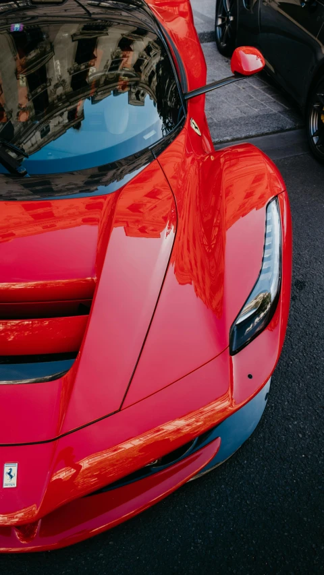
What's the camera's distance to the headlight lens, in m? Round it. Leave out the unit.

2.2

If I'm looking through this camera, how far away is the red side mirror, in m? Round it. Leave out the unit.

2.9

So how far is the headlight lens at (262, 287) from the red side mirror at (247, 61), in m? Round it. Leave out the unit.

1.3

